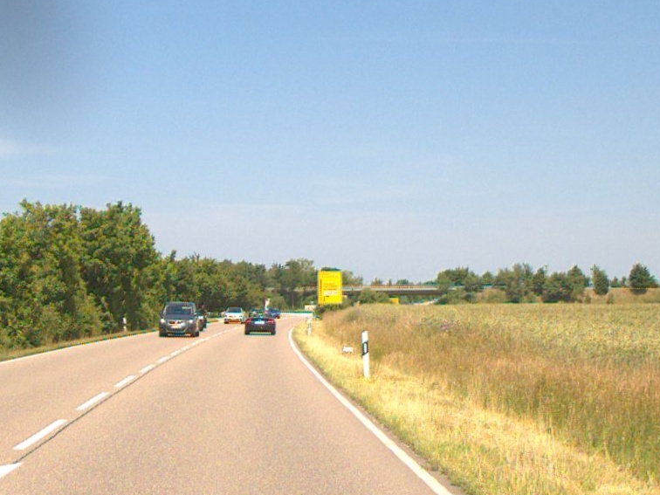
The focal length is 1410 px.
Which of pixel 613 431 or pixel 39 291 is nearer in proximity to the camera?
pixel 613 431

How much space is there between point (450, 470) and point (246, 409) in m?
7.84

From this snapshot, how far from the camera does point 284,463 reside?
13.9 meters

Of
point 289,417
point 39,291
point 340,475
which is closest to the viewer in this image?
point 340,475

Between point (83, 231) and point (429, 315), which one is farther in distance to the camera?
point (83, 231)

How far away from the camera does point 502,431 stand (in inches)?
718

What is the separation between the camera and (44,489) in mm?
11495

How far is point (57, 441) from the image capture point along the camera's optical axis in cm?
1566

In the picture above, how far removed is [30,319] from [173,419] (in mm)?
36523

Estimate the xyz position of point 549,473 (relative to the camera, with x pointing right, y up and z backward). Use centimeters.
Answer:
(200, -197, -1289)

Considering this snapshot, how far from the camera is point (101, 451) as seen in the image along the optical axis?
14616mm

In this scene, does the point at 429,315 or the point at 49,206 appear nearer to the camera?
the point at 429,315

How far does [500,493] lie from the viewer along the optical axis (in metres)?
11.4

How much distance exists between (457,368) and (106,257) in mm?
49212

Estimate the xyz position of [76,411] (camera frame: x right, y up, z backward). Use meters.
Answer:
(-3.63, -2.23, -19.93)

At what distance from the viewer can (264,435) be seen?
16974mm

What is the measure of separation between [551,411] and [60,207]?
47.2m

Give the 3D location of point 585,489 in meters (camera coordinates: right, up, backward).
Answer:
(2.13, -1.93, -11.85)

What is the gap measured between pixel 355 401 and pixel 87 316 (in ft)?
159

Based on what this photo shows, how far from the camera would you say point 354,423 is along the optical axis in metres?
18.9

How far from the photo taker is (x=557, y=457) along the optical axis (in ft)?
50.6

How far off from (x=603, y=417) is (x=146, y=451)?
6.12 m

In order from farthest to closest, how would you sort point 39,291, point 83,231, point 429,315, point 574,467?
point 83,231 > point 39,291 > point 429,315 > point 574,467
